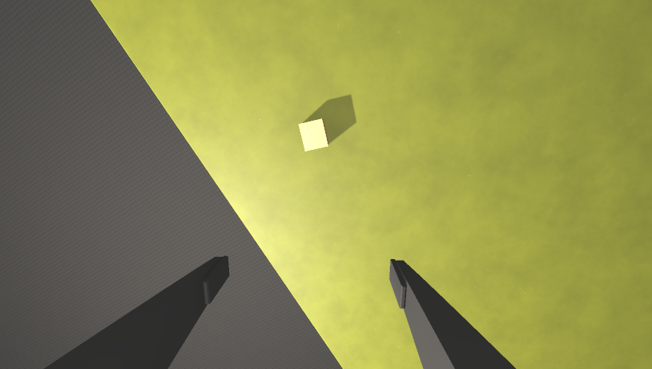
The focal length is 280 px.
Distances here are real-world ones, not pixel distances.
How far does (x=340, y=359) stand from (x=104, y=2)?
0.631 meters

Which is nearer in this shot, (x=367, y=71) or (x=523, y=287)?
(x=367, y=71)

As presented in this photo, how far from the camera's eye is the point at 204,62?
0.373 metres

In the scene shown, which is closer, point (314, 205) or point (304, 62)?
point (304, 62)

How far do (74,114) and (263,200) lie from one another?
1.287 meters

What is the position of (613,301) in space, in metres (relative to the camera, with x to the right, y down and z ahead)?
(0.443, 0.181, 0.430)

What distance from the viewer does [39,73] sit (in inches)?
45.46

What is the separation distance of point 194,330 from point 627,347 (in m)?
1.597

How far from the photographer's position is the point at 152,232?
51.42 inches

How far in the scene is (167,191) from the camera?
4.112ft

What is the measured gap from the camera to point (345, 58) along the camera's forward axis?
364 millimetres

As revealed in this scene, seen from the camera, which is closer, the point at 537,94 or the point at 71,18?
the point at 537,94

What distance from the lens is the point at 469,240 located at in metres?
0.416

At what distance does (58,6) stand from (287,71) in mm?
1342

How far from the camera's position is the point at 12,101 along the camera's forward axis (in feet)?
3.899

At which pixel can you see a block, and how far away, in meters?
[314, 134], 0.359 meters

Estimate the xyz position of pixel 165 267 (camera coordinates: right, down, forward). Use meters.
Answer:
(-0.775, 0.403, 1.348)

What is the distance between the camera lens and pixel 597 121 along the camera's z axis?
369 mm
